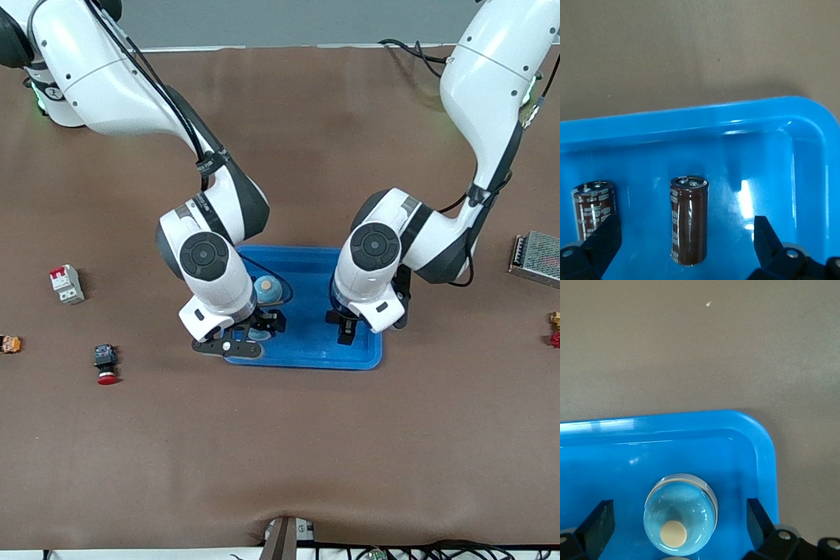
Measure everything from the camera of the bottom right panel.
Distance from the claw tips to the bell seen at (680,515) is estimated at 1.2 centimetres.
